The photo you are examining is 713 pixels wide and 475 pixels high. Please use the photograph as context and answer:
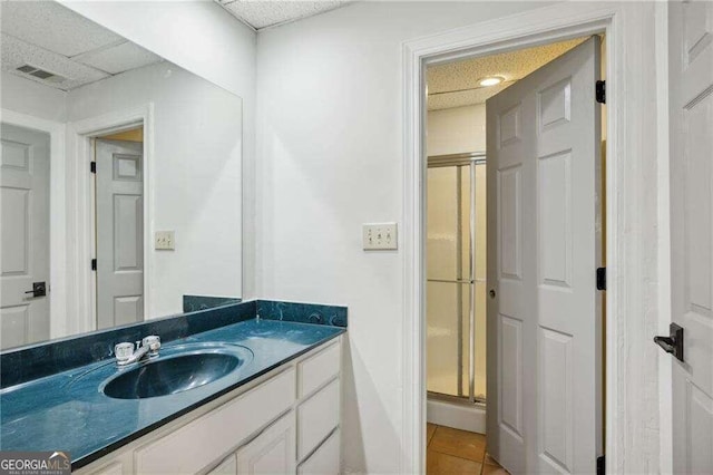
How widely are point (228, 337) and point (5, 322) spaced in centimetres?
72

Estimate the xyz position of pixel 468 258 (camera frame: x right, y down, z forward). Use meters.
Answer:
(0.83, 0.15, 2.60)

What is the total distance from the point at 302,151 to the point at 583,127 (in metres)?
1.28

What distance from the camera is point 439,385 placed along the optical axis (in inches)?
105

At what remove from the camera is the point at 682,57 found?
1.09 metres

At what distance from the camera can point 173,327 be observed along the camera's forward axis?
4.88 feet

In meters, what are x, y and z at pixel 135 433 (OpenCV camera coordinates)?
(-0.48, 0.43, 0.77)

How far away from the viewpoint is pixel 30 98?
3.59 feet

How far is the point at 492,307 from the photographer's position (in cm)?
203

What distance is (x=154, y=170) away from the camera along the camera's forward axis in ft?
4.86

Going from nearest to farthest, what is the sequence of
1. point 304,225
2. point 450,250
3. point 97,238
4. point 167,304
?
point 97,238, point 167,304, point 304,225, point 450,250

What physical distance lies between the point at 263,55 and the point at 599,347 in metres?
2.17

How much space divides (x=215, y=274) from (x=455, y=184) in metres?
1.81

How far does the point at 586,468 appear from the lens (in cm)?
148

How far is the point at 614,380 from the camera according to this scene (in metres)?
1.30

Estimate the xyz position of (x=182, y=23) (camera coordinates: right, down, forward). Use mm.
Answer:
(-771, -944, 1555)

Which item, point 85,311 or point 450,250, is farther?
point 450,250

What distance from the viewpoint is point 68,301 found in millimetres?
1188

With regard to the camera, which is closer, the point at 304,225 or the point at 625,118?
the point at 625,118

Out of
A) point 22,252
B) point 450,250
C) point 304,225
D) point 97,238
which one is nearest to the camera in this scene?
point 22,252

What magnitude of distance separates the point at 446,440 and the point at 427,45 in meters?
2.31

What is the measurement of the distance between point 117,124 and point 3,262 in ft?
1.99

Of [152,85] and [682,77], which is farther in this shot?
[152,85]
